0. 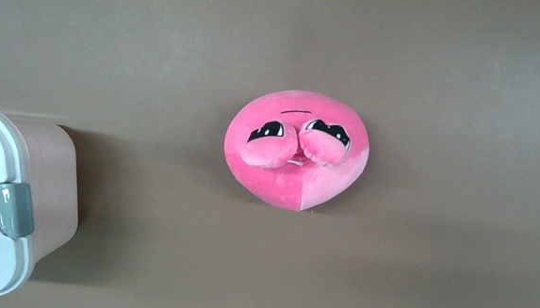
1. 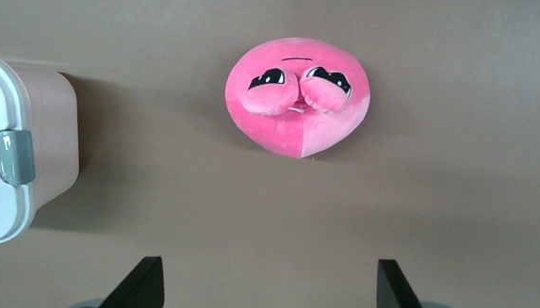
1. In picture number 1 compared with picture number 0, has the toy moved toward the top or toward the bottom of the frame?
toward the top
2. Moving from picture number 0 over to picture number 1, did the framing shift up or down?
down
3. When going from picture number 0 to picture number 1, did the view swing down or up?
down
